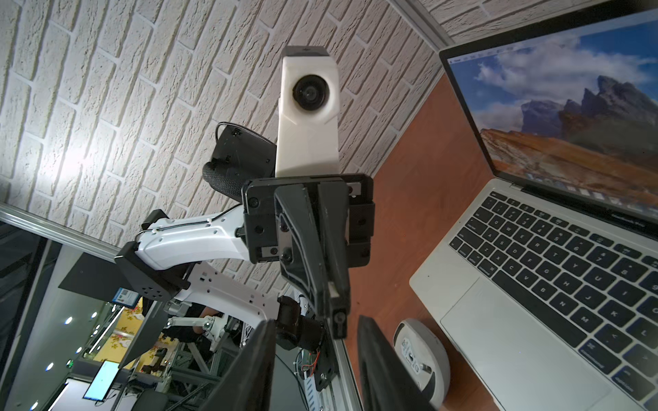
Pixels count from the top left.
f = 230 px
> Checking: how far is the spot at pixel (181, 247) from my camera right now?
0.340 metres
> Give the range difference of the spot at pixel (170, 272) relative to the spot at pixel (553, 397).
0.163 metres
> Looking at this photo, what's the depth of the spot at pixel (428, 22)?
0.569 metres
